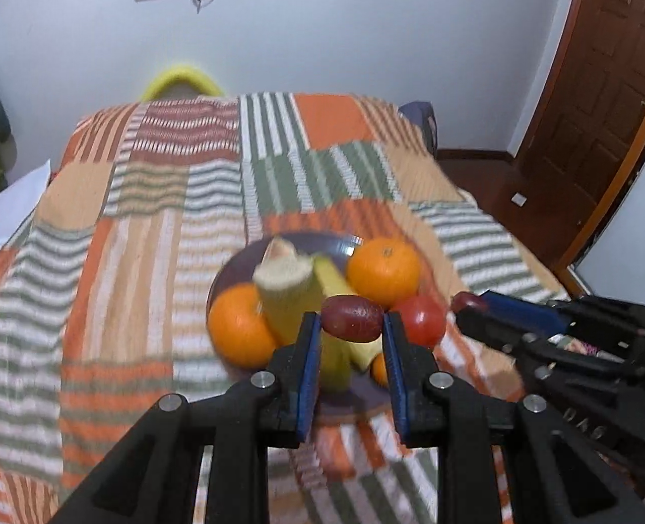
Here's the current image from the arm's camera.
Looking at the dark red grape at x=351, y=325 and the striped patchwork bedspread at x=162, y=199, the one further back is the striped patchwork bedspread.
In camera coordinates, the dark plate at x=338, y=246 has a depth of 31 cm.
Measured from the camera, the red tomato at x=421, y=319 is 23 cm away.
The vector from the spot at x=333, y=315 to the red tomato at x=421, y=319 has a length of 13 cm.
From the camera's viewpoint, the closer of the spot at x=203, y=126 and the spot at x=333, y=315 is the spot at x=333, y=315.
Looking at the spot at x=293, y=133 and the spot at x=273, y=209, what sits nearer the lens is the spot at x=273, y=209.
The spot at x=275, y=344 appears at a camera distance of 20 cm.
